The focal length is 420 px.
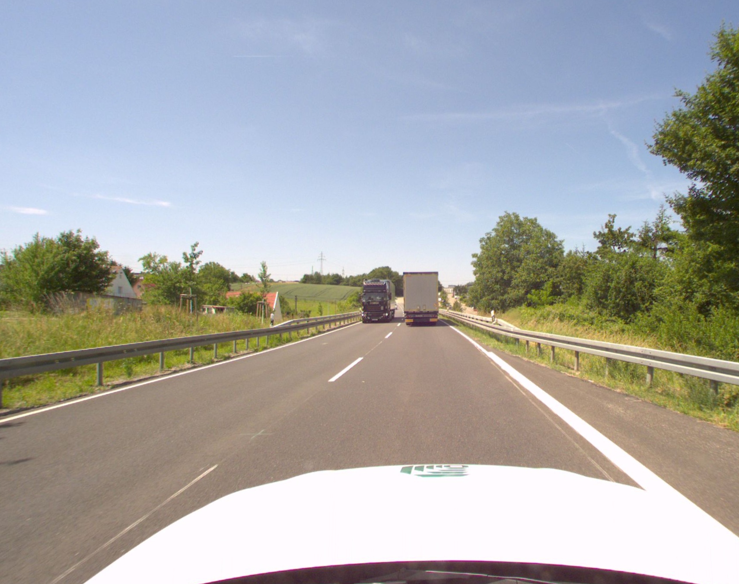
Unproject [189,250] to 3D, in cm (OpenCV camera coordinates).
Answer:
(-806, -185, 2081)

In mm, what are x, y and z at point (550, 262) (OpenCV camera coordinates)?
(19266, -3075, 42084)

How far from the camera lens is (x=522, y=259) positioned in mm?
44563

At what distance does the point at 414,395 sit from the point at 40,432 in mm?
5213

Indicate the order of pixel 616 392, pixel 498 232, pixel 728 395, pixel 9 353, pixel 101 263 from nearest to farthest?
pixel 728 395
pixel 616 392
pixel 9 353
pixel 101 263
pixel 498 232

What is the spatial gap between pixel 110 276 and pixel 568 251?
40.0 metres

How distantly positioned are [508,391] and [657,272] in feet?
77.4

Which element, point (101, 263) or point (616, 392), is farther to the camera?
point (101, 263)

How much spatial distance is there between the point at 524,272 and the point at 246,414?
3955 cm

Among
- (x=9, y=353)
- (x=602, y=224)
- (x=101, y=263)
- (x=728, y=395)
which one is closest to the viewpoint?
(x=728, y=395)

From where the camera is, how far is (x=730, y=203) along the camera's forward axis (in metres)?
8.63

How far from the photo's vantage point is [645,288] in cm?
2362

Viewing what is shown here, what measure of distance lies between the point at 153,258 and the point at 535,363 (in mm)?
38895

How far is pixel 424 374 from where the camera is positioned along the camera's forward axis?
31.3 feet

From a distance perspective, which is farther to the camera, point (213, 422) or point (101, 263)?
point (101, 263)

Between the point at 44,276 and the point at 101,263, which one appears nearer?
the point at 44,276

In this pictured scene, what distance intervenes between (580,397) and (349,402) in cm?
382

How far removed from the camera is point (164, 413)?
271 inches

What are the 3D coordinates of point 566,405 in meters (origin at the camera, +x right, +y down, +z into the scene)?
(3.05, 1.73, 6.01)

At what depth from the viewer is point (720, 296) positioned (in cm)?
931

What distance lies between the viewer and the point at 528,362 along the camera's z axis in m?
10.9

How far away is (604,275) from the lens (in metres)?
25.9

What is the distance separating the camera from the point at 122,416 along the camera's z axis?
22.4 feet
